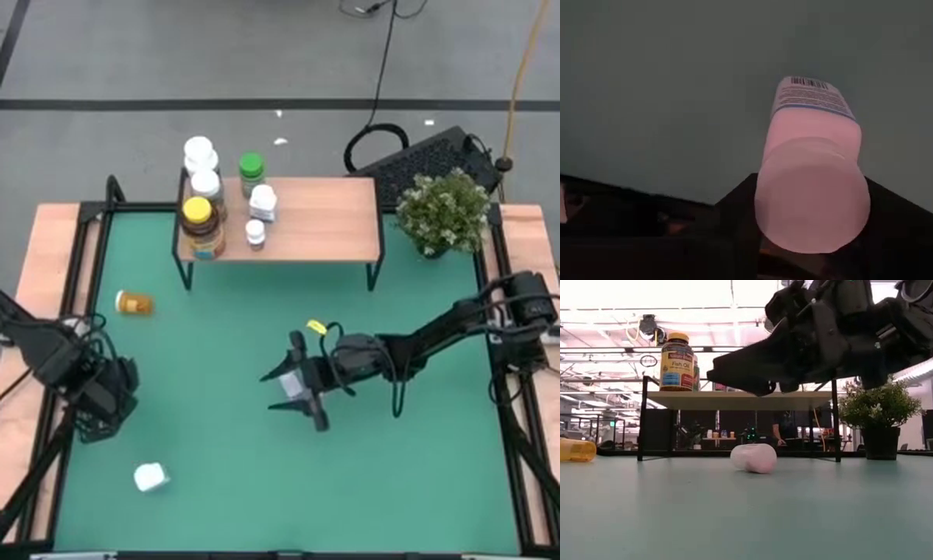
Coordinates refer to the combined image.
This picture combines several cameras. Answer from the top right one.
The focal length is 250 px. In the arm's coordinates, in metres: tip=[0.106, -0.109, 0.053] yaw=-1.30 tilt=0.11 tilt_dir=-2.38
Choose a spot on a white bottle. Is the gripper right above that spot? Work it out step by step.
White bottle: pixel (812, 187)
Where the gripper would land: (807, 186)
Offset right in the picture ≈ -0.003 m
Offset up in the picture ≈ 0.022 m
Picture right, in the arm's axes = (cos(yaw), sin(yaw)) = (cos(-1.30), sin(-1.30)) = (0.267, -0.964)
Picture up, in the arm's axes = (-sin(yaw), cos(yaw)) = (0.964, 0.267)
Move = offset right × picture right + offset up × picture up = -0.003 × (0.267, -0.964) + 0.022 × (0.964, 0.267) = (0.020, 0.009) m
Goal = tip + move = (0.106, -0.109) + (0.020, 0.009) = (0.126, -0.100) m
Length of the move = √(0.020² + 0.009²) = 0.022 m
Lined up (within 0.02 m)? 0.022 ≥ 0.02, so no
